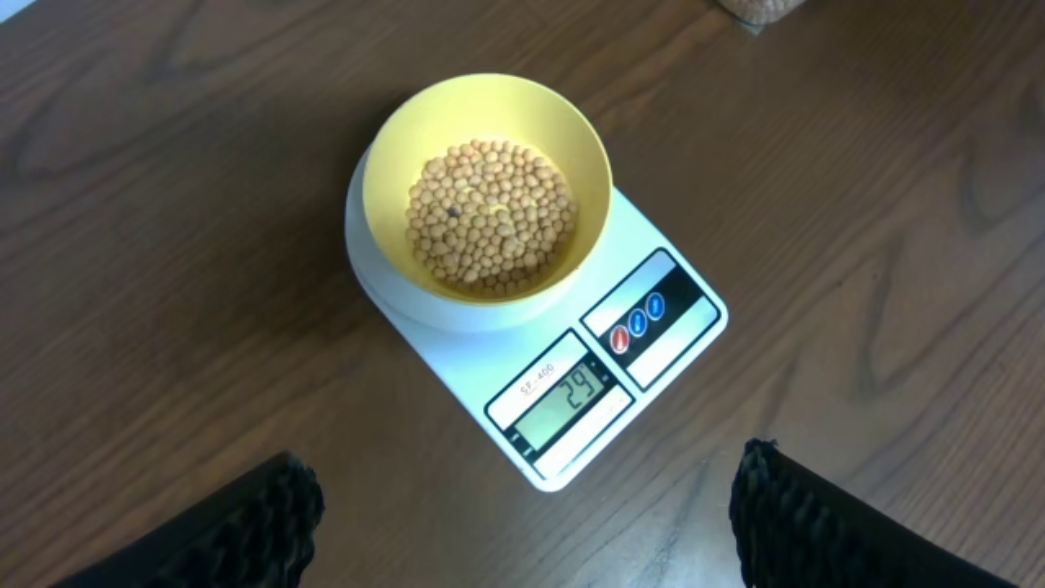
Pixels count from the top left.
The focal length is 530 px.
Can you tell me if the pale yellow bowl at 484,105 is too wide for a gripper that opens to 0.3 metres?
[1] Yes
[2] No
2
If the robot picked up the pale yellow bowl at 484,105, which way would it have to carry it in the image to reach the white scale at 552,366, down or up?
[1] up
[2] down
2
